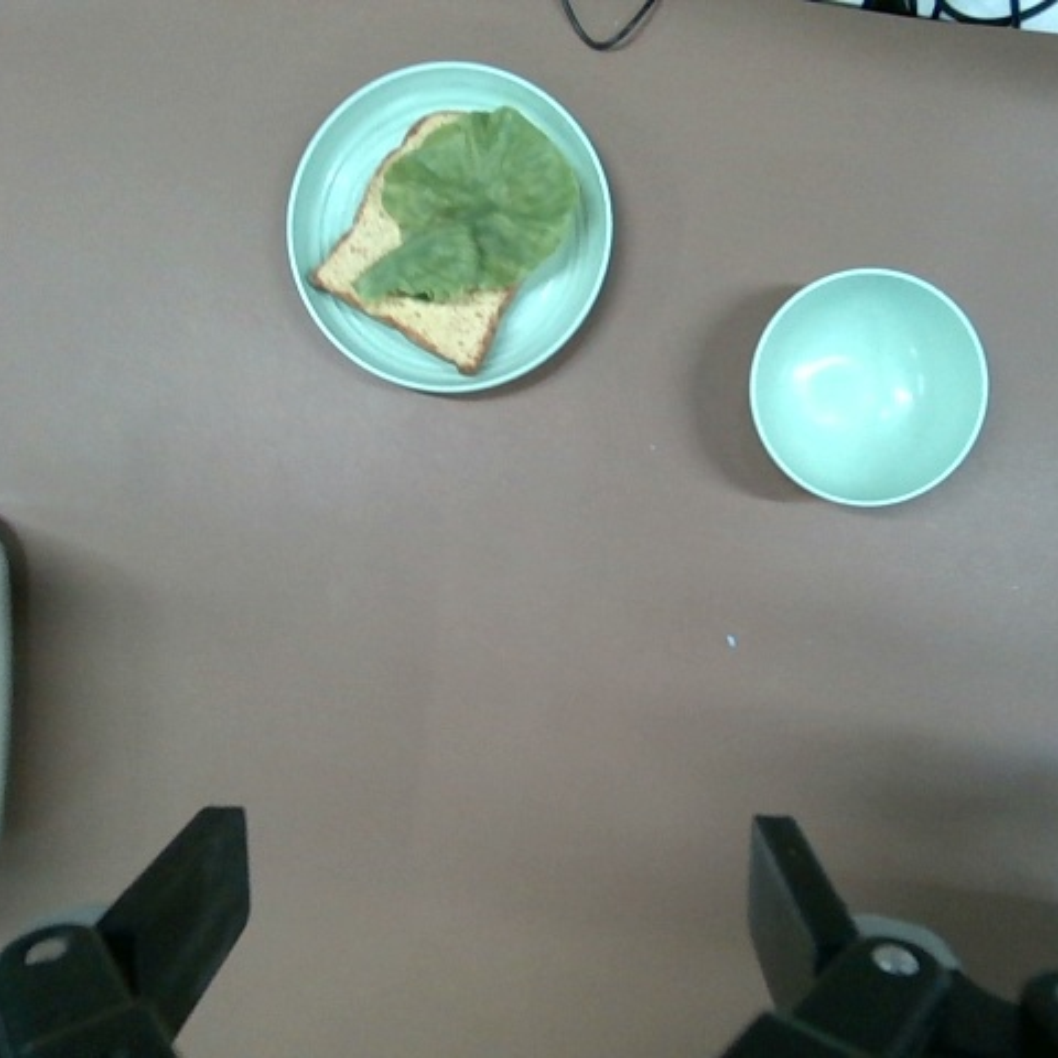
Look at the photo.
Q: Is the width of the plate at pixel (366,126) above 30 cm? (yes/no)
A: No.
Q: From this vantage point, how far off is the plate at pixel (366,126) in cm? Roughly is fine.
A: I'd estimate 53 cm.
